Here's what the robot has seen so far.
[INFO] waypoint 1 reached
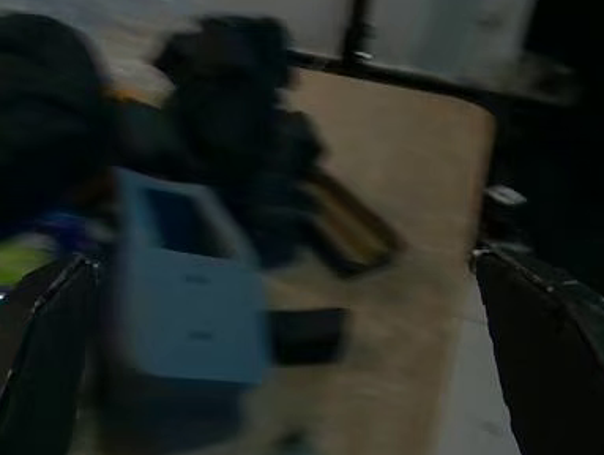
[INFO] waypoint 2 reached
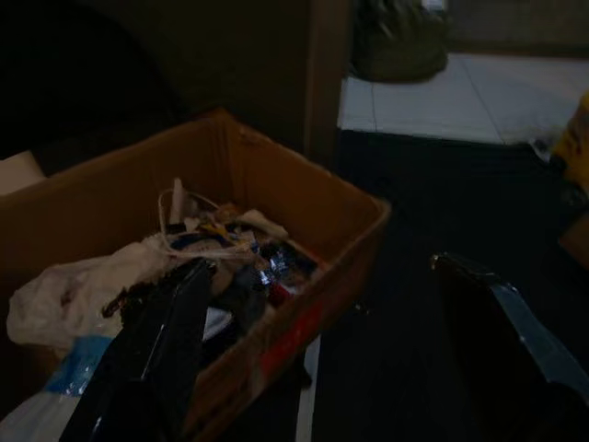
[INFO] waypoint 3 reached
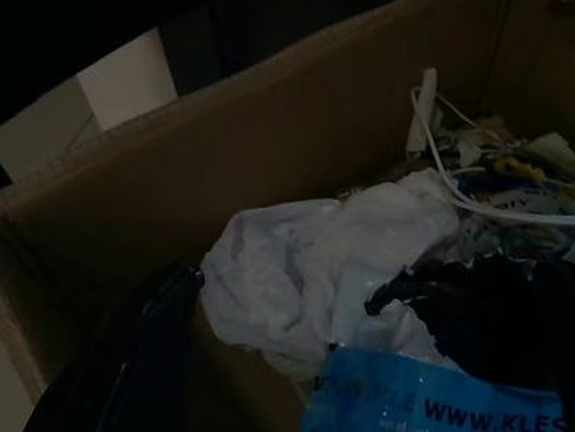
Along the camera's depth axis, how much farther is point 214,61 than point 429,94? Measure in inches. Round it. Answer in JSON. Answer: {"estimate_in": 14}
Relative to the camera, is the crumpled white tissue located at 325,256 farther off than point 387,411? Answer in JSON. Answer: {"estimate": true}
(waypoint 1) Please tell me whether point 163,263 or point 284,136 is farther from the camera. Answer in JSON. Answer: {"estimate": "point 284,136"}
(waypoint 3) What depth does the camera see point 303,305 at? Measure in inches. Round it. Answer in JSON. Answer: {"estimate_in": 15}
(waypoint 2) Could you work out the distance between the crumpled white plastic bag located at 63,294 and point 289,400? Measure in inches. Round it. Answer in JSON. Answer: {"estimate_in": 21}
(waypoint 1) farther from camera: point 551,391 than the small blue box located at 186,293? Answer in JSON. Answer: {"estimate": false}
